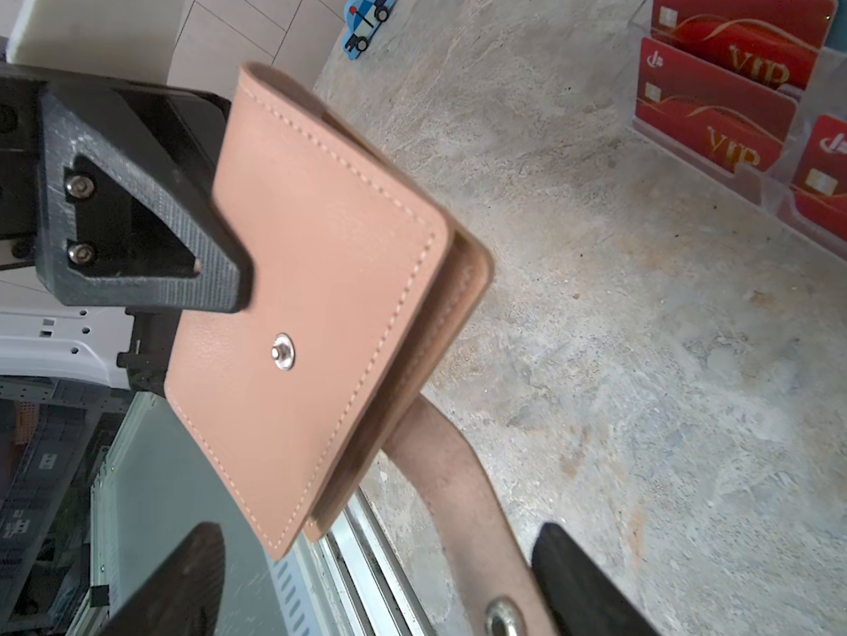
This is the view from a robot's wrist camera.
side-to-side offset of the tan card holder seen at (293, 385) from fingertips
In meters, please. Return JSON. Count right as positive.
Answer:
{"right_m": -0.018}
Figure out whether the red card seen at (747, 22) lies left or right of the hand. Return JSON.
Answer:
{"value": "right"}
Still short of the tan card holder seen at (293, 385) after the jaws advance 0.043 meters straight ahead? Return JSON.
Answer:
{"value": false}
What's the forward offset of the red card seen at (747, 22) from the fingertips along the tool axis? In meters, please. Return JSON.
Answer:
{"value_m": 0.166}
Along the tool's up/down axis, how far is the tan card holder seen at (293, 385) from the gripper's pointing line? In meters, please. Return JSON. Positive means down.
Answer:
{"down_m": -0.014}
